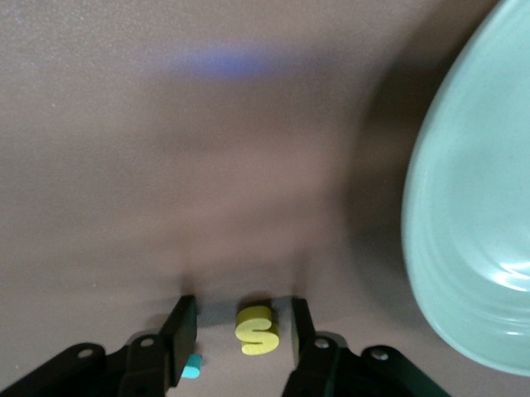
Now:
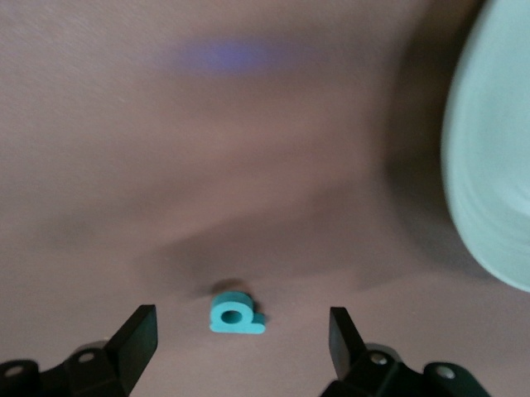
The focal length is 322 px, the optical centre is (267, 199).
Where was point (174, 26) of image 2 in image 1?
[126, 33]
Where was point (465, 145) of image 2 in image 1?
[431, 200]
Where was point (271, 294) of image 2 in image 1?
[212, 334]
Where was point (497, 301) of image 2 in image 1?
[454, 364]
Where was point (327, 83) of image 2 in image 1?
[290, 117]
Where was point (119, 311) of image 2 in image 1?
[38, 336]
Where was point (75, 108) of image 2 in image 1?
[4, 107]
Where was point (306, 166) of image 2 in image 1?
[261, 202]
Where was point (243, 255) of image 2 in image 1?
[185, 289]
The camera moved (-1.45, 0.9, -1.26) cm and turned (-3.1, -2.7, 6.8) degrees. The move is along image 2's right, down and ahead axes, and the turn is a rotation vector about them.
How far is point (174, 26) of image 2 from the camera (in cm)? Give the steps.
Same point in image 1: (126, 33)
Lens distortion: small
Corrected for the turn = (126, 33) rotated by (3.1, 2.7, -6.8) degrees = (120, 31)
Parallax in x = 120 - 174 = -54 px
Pixels from centre = 120 - 267 = -147 px
Depth = (focal length × move right - pixels from centre × move ahead) / parallax = (322 × (-1.45) - (-147) × (-1.26)) / (-54) = (-466.9 - 185.22) / (-54) = -652.12 / (-54) = 12.1 cm
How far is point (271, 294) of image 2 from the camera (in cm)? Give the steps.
Same point in image 1: (212, 334)
Lens distortion: small
Corrected for the turn = (212, 334) rotated by (3.1, 2.7, -6.8) degrees = (243, 318)
Parallax in x = 243 - 271 = -28 px
Pixels from centre = 243 - 267 = -24 px
Depth = (focal length × move right - pixels from centre × move ahead) / parallax = (322 × (-1.45) - (-24) × (-1.26)) / (-28) = (-466.9 - 30.24) / (-28) = -497.14 / (-28) = 17.8 cm
